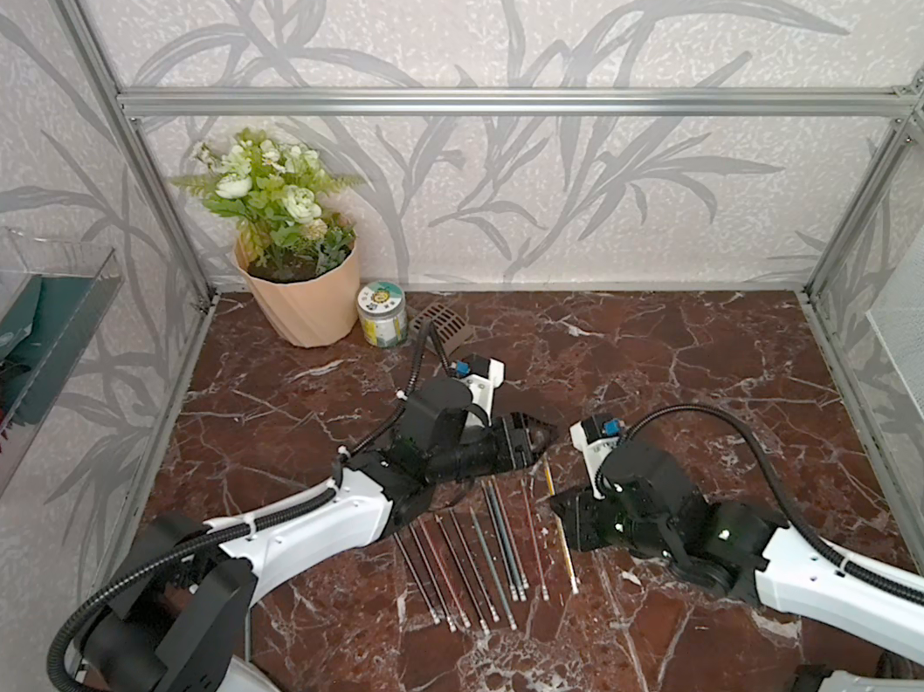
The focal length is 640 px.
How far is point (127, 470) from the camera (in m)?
1.021
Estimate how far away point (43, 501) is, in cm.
84.0
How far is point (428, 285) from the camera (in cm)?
125.6
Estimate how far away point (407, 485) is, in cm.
64.2
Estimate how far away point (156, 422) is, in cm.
110.2
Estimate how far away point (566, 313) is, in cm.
119.6
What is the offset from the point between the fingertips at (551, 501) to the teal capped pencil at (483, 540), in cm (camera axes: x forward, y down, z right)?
10.8, 8.2, -8.5
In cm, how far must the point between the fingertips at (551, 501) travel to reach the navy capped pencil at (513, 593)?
15.7
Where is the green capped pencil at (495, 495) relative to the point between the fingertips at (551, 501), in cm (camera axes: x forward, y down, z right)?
15.0, 2.8, -6.7
